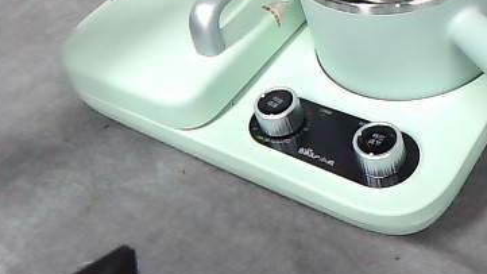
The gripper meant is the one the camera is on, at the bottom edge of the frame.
Input: Does the small steamer at pixel column 402, row 46 lie on the left-hand or right-hand side of the gripper?
Output: right
Input: How far does the hand need to go straight ahead to be even with the small steamer at pixel column 402, row 46?
Output: around 286 millimetres
